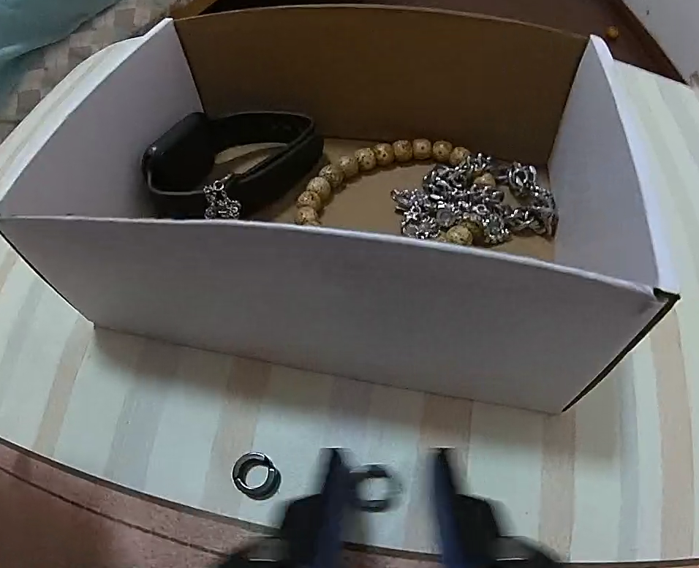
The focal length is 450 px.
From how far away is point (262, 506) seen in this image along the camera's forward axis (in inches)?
4.69

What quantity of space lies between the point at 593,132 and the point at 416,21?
3.03 inches

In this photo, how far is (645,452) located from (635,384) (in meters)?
0.03

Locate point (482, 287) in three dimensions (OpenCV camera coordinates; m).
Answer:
(0.025, 0.000, 0.084)

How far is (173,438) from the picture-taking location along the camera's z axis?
134 millimetres

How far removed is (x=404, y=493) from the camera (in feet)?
0.39

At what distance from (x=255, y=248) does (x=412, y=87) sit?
0.394 feet

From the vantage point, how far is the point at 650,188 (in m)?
0.08

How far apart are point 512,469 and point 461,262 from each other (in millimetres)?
76

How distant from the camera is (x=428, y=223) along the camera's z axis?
0.17 metres

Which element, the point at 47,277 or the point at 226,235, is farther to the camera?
the point at 47,277

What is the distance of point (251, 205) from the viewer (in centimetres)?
17.4

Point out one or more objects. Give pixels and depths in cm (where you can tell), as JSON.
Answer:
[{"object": "silver chain", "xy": [479, 202]}, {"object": "white cardboard box", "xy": [318, 305], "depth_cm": 10.4}, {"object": "wooden bead bracelet", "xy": [376, 158]}, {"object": "black strap", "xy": [230, 158], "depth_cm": 20.6}]

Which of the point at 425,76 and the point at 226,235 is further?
the point at 425,76

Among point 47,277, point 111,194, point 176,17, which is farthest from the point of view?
point 176,17

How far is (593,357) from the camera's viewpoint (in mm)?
94

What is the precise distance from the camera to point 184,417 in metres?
0.14

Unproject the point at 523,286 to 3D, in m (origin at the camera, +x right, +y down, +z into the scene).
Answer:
(0.032, 0.000, 0.080)
